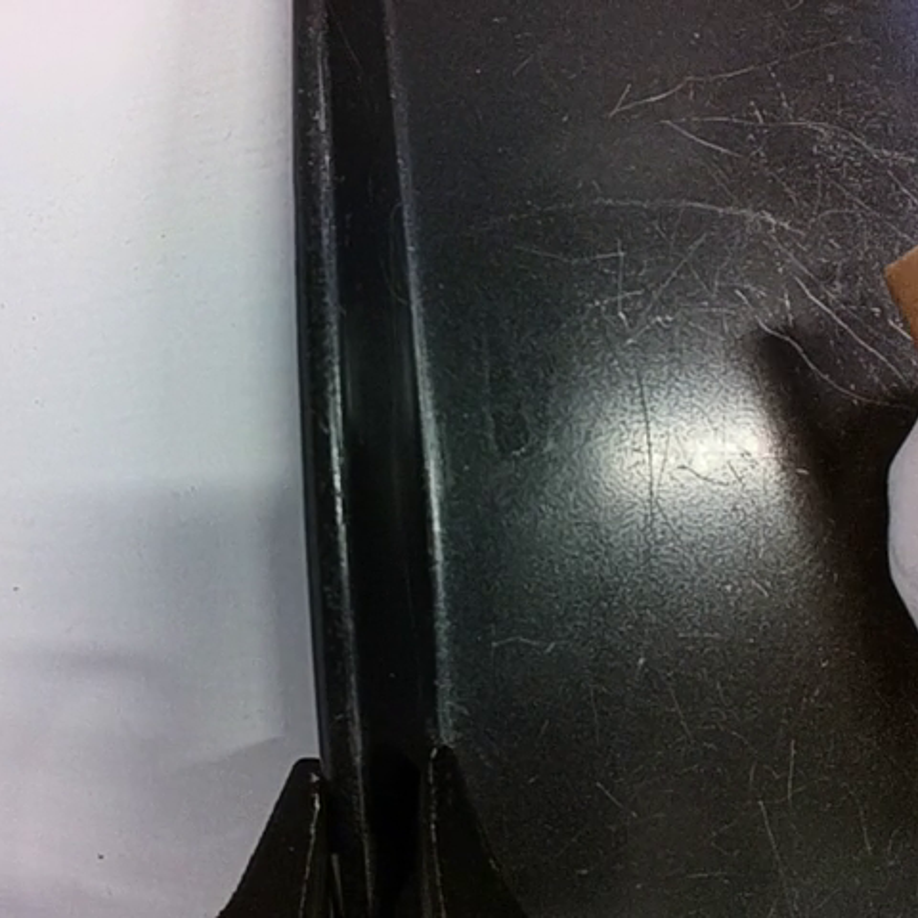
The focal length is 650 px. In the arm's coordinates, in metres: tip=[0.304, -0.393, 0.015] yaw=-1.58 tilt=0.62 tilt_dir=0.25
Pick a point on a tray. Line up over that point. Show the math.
Tray: pixel (352, 383)
Going straight down, the gripper lands at: (378, 768)
Error right in the image ≈ -0.002 m
Error up in the image ≈ 0.062 m
Image right, in the arm's axes = (cos(yaw), sin(yaw)) = (cos(-1.58), sin(-1.58)) = (-0.009, -1.000)
Image up, in the arm's axes = (-sin(yaw), cos(yaw)) = (1.000, -0.009)
Move = error right × image right + error up × image up = -0.002 × (-0.009, -1.000) + 0.062 × (1.000, -0.009) = (0.062, 0.001) m
Target = tip + move = (0.304, -0.393) + (0.062, 0.001) = (0.366, -0.392) m
Distance to move = √(0.062² + 0.001²) = 0.062 m
Lined up to begin with (within 0.02 m)? 0.062 ≥ 0.02, so no
